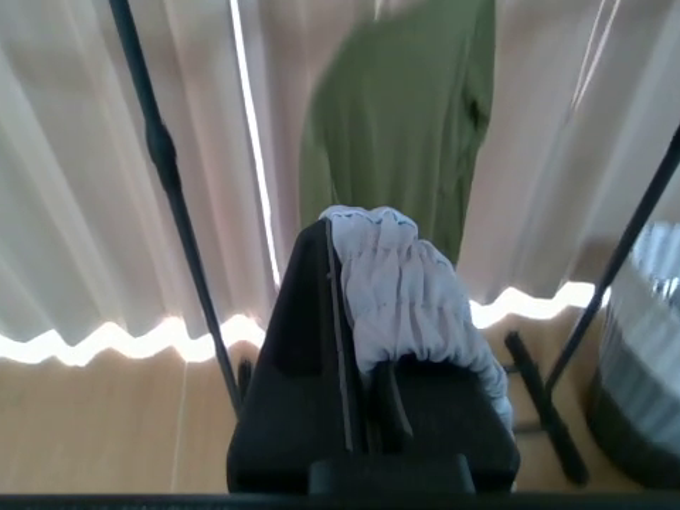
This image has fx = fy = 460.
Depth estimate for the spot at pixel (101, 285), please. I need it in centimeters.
112.8 centimeters
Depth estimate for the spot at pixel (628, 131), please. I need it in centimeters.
105.3 centimeters
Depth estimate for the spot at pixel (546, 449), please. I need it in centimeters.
114.5 centimeters
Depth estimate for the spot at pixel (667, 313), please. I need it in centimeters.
88.1 centimeters
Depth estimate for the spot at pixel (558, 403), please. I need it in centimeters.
122.3 centimeters
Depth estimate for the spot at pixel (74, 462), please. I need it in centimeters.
106.4 centimeters
